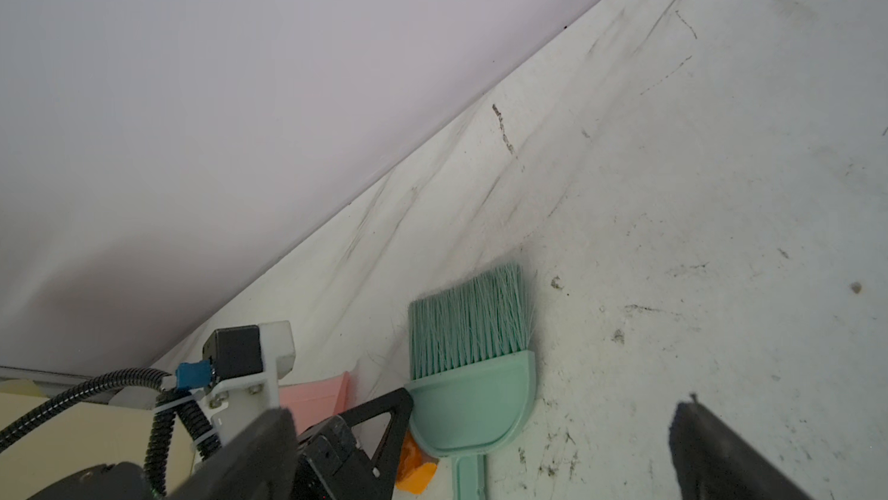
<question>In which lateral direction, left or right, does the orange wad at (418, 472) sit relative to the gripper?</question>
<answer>left</answer>
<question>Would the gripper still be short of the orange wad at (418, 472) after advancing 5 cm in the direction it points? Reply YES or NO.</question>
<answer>YES</answer>
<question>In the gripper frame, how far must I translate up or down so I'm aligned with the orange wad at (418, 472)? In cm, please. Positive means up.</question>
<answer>-20.7</answer>
